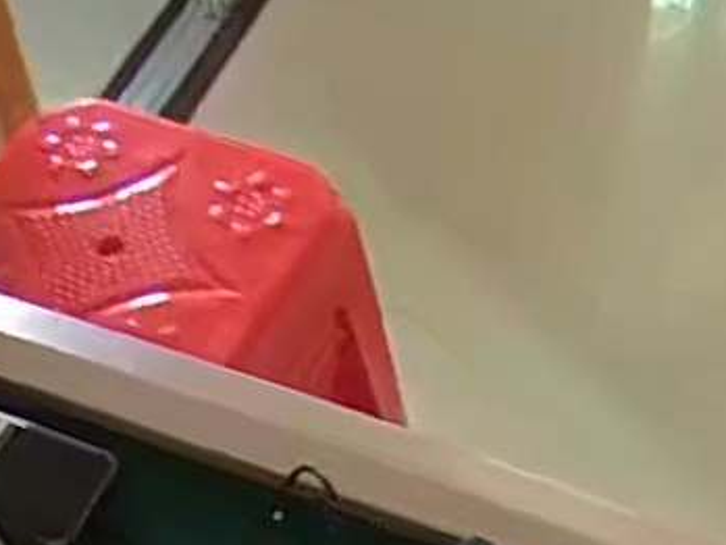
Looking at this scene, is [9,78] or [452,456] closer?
[452,456]

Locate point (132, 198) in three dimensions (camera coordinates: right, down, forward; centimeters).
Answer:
(-18.3, -5.8, 102.1)

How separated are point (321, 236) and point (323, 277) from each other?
4.5 centimetres

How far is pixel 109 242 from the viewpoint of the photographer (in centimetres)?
100.7

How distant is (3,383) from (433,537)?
253mm

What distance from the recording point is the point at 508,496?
0.647m

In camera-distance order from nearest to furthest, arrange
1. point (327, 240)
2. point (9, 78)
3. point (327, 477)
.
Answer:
point (327, 477) → point (327, 240) → point (9, 78)

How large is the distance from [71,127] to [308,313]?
0.255 m

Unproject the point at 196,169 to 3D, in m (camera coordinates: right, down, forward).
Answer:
(-0.133, -0.082, 1.031)

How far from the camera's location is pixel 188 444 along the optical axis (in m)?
0.673

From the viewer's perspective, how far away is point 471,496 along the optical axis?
64.3 centimetres

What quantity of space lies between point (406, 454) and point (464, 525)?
0.054 m

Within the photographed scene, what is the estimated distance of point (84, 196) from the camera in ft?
3.425

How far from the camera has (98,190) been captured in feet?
3.416

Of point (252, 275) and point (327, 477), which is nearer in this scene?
point (327, 477)

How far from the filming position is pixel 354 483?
2.104 ft

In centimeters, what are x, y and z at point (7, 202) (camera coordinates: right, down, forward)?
(-29.1, -5.7, 105.0)

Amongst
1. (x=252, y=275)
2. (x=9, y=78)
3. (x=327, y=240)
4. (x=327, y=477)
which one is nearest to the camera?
(x=327, y=477)

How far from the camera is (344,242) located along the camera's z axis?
1.091m

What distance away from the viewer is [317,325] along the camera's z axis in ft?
3.636

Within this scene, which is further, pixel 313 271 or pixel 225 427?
pixel 313 271

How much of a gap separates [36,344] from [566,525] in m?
0.303
